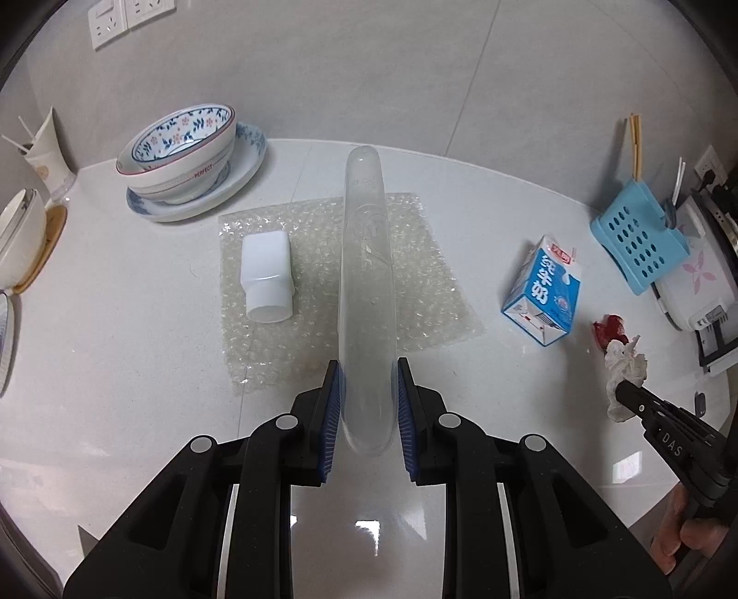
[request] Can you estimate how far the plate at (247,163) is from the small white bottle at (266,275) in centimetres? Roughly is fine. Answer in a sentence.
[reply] Taking depth into account, the small white bottle at (266,275) and the plate at (247,163) are 19 centimetres apart.
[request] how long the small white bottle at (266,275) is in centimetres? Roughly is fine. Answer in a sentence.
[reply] Judging from the image, the small white bottle at (266,275) is about 7 centimetres long.
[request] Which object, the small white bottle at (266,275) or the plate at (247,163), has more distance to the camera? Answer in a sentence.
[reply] As for the small white bottle at (266,275) and the plate at (247,163), the farther away is the plate.
